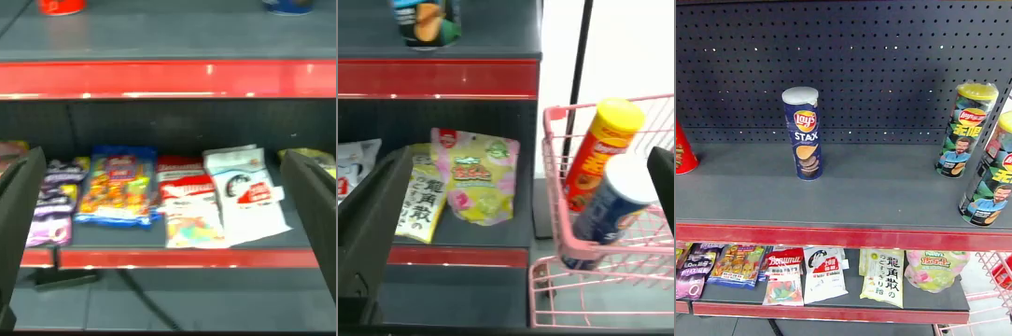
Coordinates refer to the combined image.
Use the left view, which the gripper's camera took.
Range to the shelf at (218, 79)? -> 34.6 cm.
Which object has the greater depth, the surface at (313, 207) or the surface at (182, 287)? -> The surface at (182, 287).
is the surface at (187, 273) more distant from the lens than the surface at (112, 115) -> Yep.
Identify whichever of the surface at (320, 68) and the surface at (331, 142) lies farther from the camera. -> The surface at (331, 142).
what is distance between the shelf at (218, 79) and the surface at (112, 115) -> 44.4 cm.
Say how far the surface at (187, 273) is from the surface at (313, 207). -> 95.3 cm.
Estimate the camera's range to the surface at (330, 65). -> 35.0 cm.
Estimate how far the surface at (331, 142) lies from the surface at (182, 287) in the physical scene. -> 60.6 cm.
